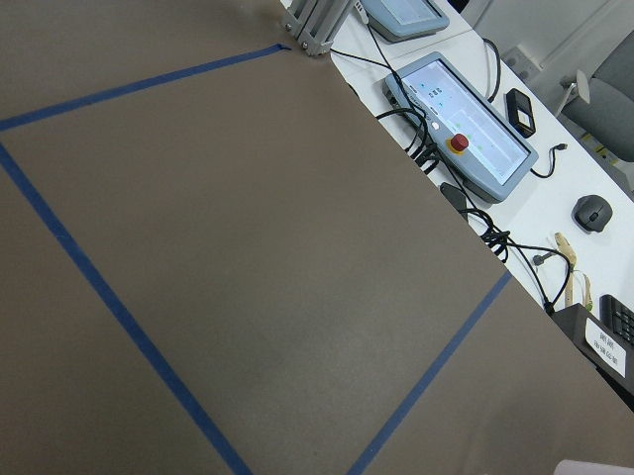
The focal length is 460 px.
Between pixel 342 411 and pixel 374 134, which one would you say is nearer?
pixel 342 411

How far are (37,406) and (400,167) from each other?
1.462 ft

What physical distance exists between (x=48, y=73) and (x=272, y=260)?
263 millimetres

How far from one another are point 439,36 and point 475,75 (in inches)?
4.79

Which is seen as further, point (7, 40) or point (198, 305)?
point (7, 40)

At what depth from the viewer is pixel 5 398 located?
0.939 feet

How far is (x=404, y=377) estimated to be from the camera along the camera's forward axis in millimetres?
429

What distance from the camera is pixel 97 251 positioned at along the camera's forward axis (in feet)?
1.17

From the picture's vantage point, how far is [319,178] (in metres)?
0.50

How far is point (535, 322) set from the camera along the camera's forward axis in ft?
1.81

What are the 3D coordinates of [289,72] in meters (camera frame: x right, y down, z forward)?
(-0.035, -0.201, 0.564)

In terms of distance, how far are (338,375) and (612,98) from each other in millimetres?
1917

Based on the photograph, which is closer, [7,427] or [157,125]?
[7,427]

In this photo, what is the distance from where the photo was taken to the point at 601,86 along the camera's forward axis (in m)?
1.78

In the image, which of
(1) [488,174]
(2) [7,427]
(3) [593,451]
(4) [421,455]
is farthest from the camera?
(1) [488,174]

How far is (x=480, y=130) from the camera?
33.72 inches

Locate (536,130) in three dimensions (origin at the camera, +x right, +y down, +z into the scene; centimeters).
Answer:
(49.2, -23.9, 103.1)

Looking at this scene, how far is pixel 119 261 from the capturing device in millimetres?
360

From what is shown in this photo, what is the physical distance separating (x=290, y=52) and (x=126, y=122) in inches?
9.75

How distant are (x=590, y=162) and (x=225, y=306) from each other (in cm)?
102.7

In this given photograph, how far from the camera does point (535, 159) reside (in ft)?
2.92

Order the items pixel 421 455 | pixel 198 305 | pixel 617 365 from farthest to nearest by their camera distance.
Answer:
pixel 617 365 > pixel 421 455 > pixel 198 305

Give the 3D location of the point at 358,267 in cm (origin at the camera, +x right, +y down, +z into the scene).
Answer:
(4.1, 3.2, 46.8)
